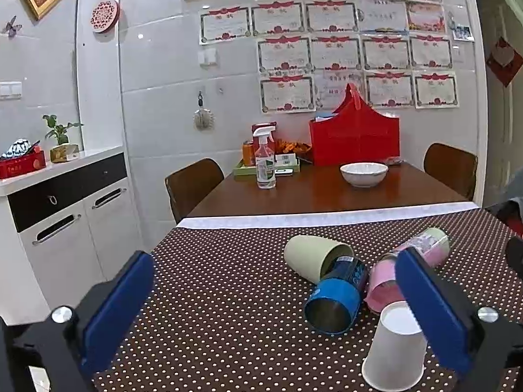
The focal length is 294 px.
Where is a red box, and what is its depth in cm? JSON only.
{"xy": [354, 136], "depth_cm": 129.5}
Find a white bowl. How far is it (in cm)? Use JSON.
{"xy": [364, 174], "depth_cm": 92.2}
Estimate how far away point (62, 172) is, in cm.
105.6
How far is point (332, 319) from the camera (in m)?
0.339
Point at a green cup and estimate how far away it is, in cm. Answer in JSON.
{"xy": [314, 255], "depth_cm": 43.2}
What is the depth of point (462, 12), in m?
1.261
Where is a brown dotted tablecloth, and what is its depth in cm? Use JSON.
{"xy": [224, 351], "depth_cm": 32.1}
